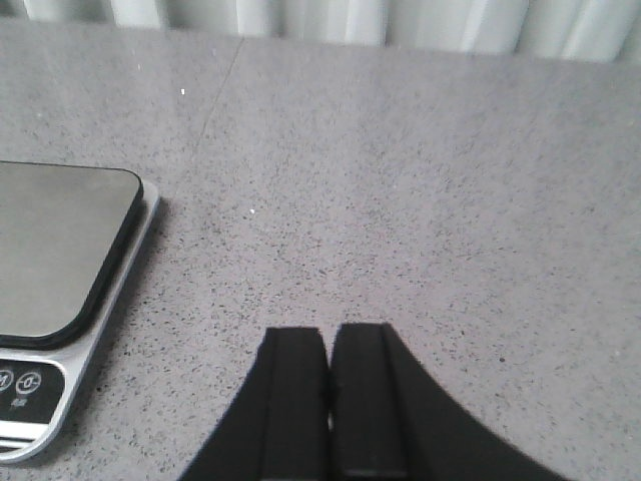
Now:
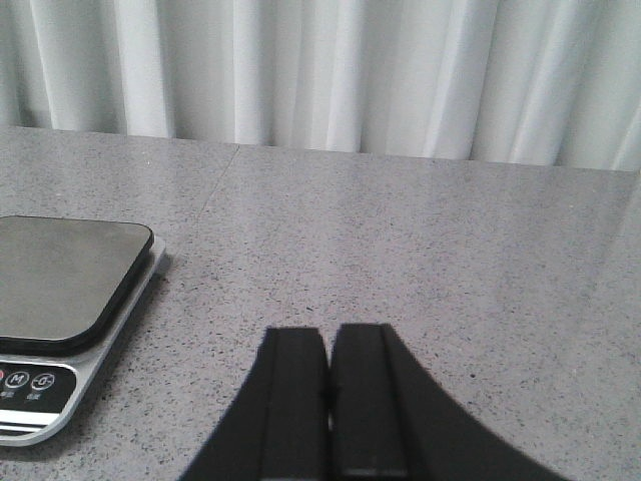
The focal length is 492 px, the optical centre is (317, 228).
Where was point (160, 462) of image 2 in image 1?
[161, 469]
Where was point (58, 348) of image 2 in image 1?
[41, 344]
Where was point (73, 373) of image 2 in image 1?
[61, 371]
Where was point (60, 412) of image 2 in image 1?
[48, 422]
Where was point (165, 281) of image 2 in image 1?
[162, 235]
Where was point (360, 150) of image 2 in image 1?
[385, 42]
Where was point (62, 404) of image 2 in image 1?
[50, 411]
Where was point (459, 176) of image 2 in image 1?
[501, 80]
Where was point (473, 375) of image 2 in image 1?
[502, 359]
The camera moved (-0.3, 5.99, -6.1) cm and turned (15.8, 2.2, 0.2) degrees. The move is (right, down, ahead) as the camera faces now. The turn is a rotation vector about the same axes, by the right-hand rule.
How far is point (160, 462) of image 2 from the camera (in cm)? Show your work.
Same point in image 1: (161, 469)
Lens distortion: small
Without the rotation = (161, 469) rotated by (-15.8, -2.2, -0.2) degrees = (106, 676)
Parallax in y = 676 − 462 = 214 px
Pixels from centre = 676 − 228 = 448 px
Depth = (focal length × move down − pixels from centre × move ahead) / parallax = (492 × 5.99 − 448 × (-6.1)) / 214 = (2947.08 − (-2732.8)) / 214 = 5679.88 / 214 = 26.5 cm
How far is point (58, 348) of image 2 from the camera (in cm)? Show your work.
Same point in image 1: (41, 344)
Lens distortion: small
Without the rotation = (41, 344) rotated by (-15.8, -2.2, -0.2) degrees = (-18, 508)
Parallax in y = 508 − 348 = 160 px
Pixels from centre = 508 − 228 = 280 px
Depth = (focal length × move down − pixels from centre × move ahead) / parallax = (492 × 5.99 − 280 × (-6.1)) / 160 = (2947.08 − (-1708)) / 160 = 4655.08 / 160 = 29.1 cm
